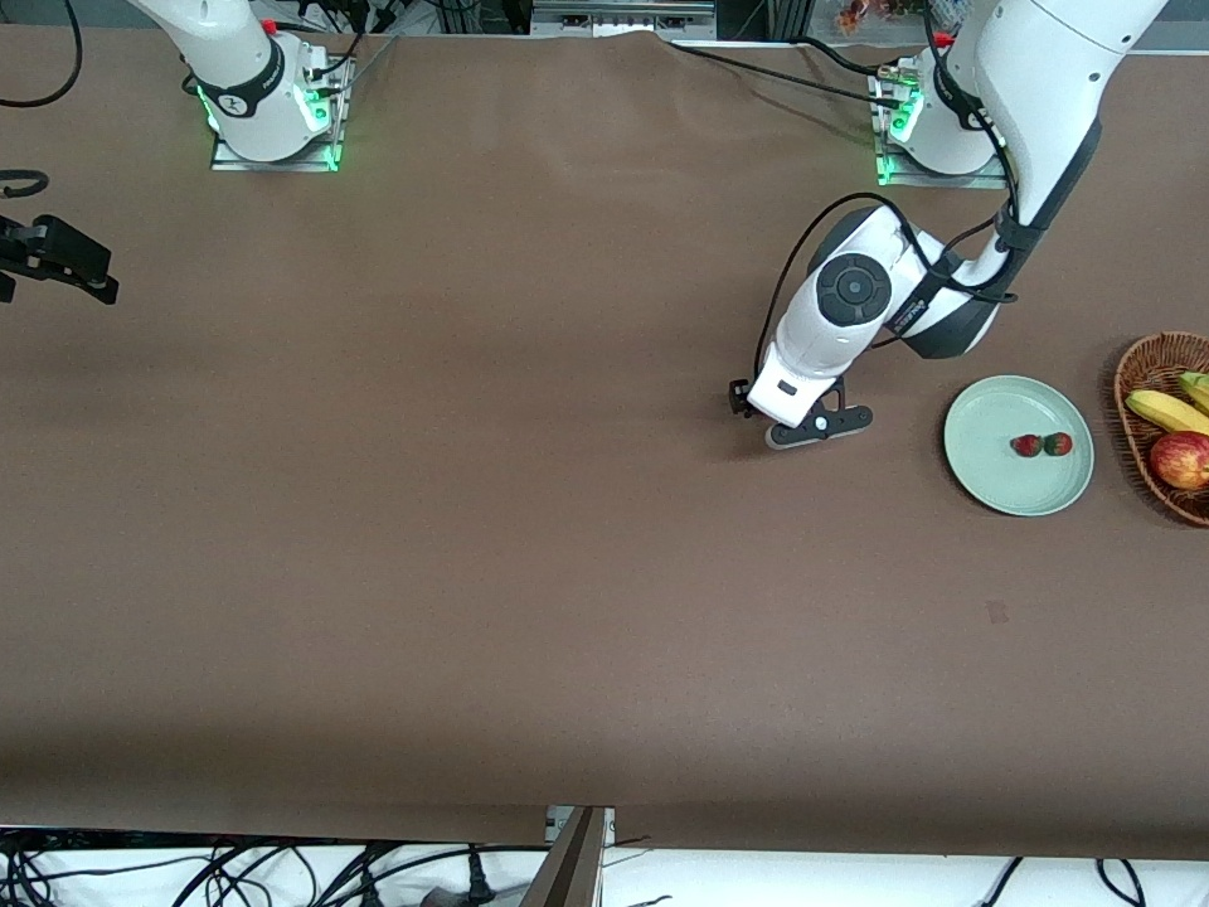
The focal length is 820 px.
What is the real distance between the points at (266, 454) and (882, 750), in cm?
87.4
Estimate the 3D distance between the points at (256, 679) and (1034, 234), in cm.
98.1
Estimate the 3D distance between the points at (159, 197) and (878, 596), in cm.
118.3
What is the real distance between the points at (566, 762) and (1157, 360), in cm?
96.6
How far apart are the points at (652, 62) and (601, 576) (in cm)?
80.9
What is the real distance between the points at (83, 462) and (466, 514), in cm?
52.6
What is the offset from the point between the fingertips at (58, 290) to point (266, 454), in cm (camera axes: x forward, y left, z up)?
41.8, -0.3, -13.7
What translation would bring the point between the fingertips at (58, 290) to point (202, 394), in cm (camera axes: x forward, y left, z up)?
45.0, 9.9, -5.5
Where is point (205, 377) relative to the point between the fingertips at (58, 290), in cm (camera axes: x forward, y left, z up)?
45.6, 9.7, -3.0
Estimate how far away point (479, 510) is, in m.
1.083
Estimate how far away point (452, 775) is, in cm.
97.7
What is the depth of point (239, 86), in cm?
113.2
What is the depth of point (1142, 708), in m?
1.001
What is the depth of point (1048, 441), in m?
1.091
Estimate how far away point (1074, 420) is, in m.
1.107
